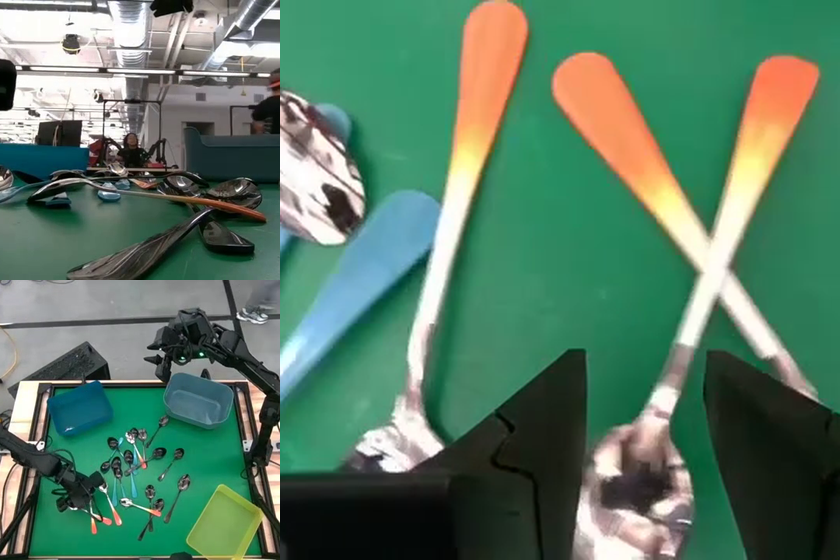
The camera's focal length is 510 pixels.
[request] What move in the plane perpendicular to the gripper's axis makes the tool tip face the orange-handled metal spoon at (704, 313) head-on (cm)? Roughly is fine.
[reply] Right by 2 centimeters, up by 0 centimeters.
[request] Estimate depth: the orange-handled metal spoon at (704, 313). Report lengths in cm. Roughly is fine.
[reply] 14 centimeters.
